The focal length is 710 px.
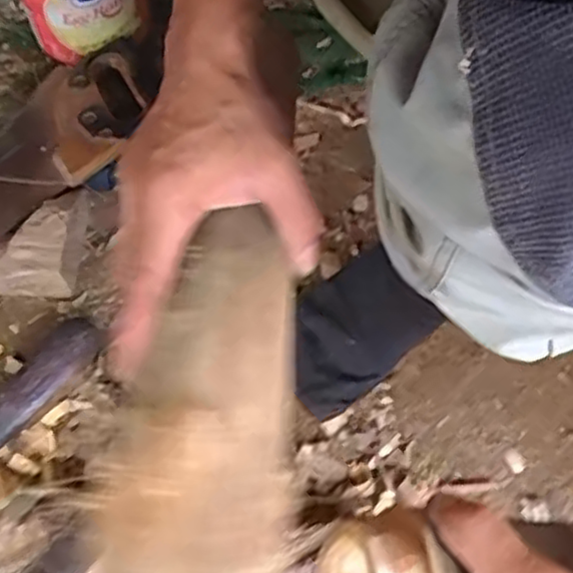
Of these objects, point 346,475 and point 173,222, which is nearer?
point 173,222

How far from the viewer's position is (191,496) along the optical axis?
27.0 centimetres

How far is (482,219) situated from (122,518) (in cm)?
16.8

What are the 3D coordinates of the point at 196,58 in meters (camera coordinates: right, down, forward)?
(-0.044, -0.111, 0.342)

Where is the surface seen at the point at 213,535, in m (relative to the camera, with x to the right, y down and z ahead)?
(-0.027, 0.092, 0.267)

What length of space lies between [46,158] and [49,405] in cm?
23.0

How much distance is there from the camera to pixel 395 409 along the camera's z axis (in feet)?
2.005

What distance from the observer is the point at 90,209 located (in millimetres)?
676

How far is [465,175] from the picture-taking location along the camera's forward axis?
0.684 feet

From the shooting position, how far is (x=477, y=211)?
0.213 meters

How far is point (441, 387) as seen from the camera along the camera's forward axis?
61.6cm

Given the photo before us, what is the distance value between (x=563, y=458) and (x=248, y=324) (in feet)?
1.254

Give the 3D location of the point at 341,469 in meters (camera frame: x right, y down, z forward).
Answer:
(0.043, 0.145, 0.580)

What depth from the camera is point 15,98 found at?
0.732 m

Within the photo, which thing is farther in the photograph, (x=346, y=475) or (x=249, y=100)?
(x=346, y=475)

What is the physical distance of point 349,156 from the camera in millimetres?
719

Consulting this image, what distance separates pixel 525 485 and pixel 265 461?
36.1 cm

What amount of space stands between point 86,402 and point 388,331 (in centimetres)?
26.2

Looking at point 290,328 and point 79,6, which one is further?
point 79,6

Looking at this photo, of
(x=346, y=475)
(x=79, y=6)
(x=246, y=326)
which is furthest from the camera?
(x=79, y=6)

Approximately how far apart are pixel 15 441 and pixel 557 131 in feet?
1.727

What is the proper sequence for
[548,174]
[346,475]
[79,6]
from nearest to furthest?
[548,174]
[346,475]
[79,6]

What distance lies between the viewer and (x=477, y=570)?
0.292 meters
